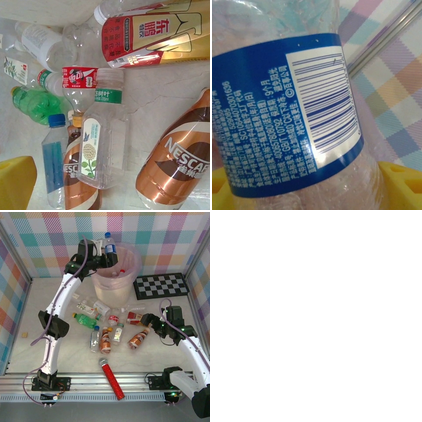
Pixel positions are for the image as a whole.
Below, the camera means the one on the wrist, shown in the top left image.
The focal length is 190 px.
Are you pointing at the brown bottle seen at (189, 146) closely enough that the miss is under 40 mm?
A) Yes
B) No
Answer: B)
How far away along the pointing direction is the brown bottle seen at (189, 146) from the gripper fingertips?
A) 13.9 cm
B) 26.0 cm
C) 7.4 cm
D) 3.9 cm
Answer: C)
